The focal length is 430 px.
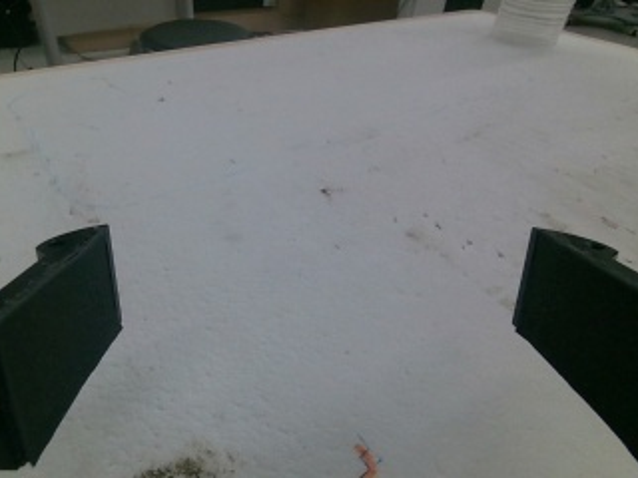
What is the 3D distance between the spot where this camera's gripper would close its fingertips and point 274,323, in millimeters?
52

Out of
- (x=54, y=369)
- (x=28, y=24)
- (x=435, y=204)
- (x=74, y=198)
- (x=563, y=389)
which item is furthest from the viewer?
(x=28, y=24)

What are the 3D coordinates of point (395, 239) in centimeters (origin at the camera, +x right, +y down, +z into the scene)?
(3.5, 0.1, 20.6)

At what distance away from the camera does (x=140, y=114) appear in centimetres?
27.9

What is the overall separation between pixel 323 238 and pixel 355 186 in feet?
0.166

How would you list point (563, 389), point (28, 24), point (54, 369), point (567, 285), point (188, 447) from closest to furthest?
1. point (54, 369)
2. point (567, 285)
3. point (188, 447)
4. point (563, 389)
5. point (28, 24)

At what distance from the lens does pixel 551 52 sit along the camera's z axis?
49.2cm

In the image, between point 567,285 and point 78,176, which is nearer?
point 567,285

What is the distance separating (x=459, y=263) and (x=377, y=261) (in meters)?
0.037

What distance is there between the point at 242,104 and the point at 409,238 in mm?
170

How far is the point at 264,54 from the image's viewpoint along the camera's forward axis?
1.324ft

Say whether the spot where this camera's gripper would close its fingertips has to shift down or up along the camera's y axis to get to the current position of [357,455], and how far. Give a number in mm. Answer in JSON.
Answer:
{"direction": "down", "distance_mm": 54}

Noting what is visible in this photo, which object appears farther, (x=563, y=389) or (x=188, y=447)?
(x=563, y=389)

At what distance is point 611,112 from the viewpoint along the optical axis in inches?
14.49

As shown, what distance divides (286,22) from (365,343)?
2.570 meters

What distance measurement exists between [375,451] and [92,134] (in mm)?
235

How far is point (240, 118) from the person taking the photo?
29.0 cm

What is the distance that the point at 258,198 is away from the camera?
22.0cm

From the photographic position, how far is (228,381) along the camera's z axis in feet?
0.449

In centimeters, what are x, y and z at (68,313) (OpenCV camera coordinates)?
(-4.3, 1.3, 7.1)

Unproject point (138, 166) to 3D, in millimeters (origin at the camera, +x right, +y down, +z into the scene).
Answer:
(-100, -40, 230)

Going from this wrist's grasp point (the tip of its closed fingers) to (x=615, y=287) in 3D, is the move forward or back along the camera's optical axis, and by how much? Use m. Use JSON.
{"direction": "back", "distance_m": 0.036}

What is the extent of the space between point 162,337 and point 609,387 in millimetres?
125

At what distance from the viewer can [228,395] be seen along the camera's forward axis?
0.133 m

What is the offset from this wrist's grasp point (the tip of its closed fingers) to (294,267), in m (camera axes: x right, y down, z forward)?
(-0.009, 0.005, 0.069)

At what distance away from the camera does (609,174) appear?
0.930ft

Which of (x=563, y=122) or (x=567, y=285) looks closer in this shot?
(x=567, y=285)
